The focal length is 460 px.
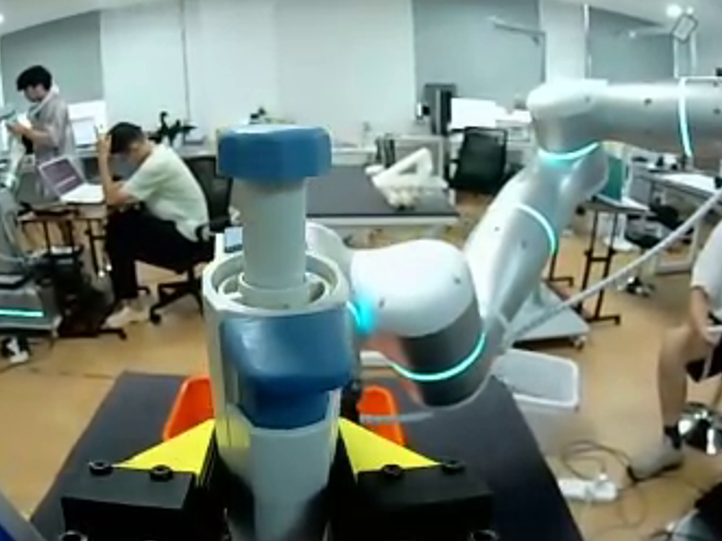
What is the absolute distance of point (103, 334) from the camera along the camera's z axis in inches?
90.31

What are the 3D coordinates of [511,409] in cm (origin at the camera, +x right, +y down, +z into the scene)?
(25.5, 22.6, 71.7)

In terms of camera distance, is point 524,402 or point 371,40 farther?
point 371,40

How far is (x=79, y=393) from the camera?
5.886 ft

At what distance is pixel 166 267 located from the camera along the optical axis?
237.7 cm

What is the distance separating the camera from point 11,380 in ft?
5.84

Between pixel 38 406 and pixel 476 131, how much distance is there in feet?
12.90

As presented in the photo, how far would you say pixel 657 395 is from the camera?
6.149ft

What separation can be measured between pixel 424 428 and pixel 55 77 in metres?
6.03

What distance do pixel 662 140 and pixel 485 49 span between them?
524.7 cm

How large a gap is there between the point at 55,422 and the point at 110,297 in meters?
1.16

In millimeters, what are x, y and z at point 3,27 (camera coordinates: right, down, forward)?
(-4166, -2977, 3750)

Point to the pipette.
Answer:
(273,363)

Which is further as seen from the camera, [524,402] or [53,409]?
[53,409]

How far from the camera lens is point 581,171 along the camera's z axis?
23.12 inches

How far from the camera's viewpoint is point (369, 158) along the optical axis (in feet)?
11.70

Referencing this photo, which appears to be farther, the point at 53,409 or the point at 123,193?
the point at 123,193

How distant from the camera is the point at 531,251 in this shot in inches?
20.25
